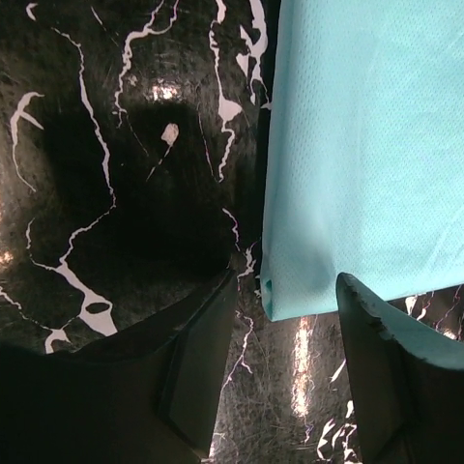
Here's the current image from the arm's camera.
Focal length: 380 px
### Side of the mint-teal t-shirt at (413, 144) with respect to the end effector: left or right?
Measured against the claw, the mint-teal t-shirt at (413, 144) lies right.

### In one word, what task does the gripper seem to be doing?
Folding

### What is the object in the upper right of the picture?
A piece of light teal fabric

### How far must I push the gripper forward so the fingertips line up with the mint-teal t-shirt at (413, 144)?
The mint-teal t-shirt at (413, 144) lies ahead of the gripper tips, along the gripper axis, by 45 mm.

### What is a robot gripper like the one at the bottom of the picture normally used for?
It is used for grasping and moving objects.

